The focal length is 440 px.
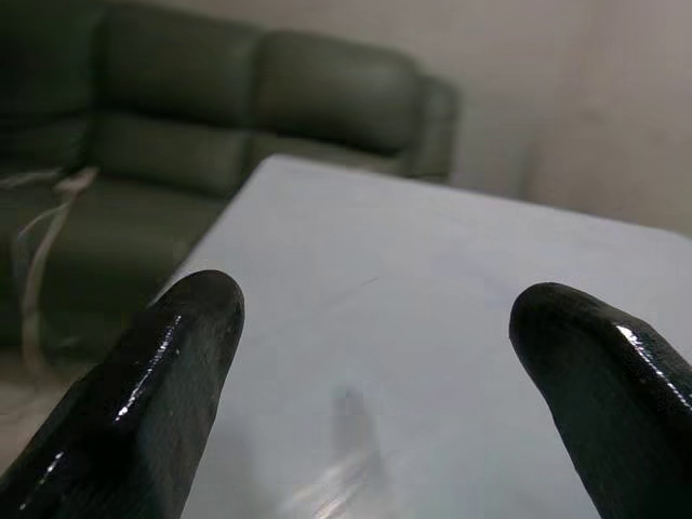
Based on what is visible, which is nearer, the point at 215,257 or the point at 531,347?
the point at 531,347

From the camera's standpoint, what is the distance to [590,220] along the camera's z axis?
29.92 inches

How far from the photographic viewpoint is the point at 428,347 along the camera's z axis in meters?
0.298

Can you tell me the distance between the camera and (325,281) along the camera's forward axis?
1.173 feet

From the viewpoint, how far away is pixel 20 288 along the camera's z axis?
95.2 centimetres

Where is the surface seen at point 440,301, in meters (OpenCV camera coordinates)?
(0.075, 0.036, 0.368)

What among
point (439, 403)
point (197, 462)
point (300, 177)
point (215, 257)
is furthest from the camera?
point (300, 177)

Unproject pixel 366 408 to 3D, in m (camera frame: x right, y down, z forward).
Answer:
(0.008, 0.079, 0.232)

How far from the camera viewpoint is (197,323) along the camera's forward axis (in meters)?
0.074

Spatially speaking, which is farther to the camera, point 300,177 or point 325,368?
point 300,177

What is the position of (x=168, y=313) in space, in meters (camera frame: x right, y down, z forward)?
(-0.031, 0.009, 0.074)

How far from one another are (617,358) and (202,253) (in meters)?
0.333

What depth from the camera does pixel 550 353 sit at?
87 mm

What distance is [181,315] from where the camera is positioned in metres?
0.074

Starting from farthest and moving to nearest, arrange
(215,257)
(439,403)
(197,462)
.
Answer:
(215,257) > (439,403) > (197,462)

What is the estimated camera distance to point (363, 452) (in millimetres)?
204

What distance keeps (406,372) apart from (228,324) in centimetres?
19.5

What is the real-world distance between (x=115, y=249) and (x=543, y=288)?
0.998 metres

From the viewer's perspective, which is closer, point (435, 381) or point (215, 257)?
point (435, 381)

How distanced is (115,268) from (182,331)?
38.55 inches

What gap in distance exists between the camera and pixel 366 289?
36.0 cm

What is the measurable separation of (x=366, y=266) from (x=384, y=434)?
20.1 centimetres

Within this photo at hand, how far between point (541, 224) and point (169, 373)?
739 millimetres
